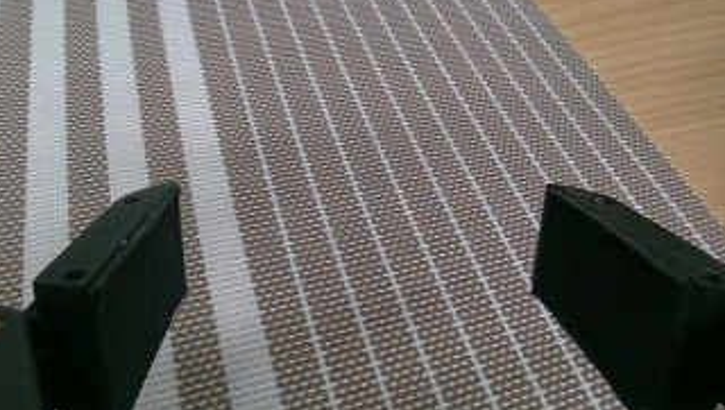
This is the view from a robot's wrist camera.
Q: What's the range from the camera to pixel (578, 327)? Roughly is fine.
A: Approx. 9 cm.
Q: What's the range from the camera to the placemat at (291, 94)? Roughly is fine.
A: Approx. 17 cm.
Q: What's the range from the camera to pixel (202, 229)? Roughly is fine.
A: Approx. 13 cm.
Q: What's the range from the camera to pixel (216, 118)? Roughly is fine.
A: Approx. 16 cm.
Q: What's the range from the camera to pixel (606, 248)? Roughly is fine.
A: Approx. 8 cm.
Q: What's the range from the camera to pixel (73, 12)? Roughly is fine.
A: Approx. 17 cm.
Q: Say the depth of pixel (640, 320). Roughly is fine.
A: Approx. 8 cm.
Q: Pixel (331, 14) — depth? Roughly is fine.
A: Approx. 20 cm.
